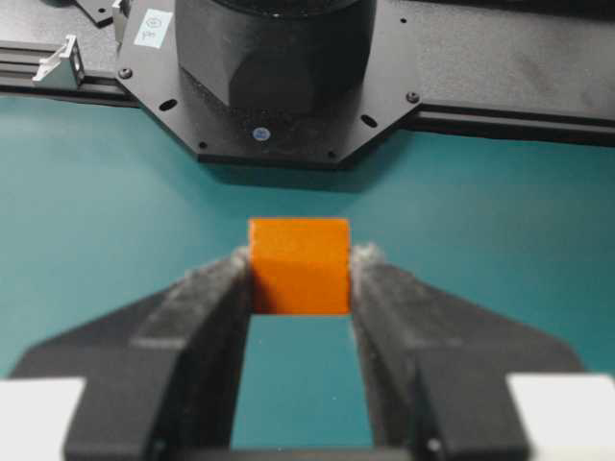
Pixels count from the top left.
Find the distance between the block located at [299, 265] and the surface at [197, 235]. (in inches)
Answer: 7.9
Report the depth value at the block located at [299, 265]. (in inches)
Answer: 6.0
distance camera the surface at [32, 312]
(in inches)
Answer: 12.2
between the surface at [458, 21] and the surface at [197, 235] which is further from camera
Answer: surface at [458, 21]
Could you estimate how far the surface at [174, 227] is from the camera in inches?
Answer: 13.6
